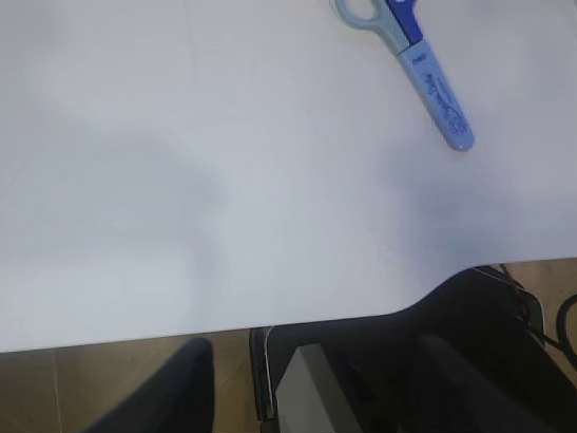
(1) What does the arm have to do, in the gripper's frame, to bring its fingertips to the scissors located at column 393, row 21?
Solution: 4.8 centimetres right, 8.0 centimetres up and 22.3 centimetres forward
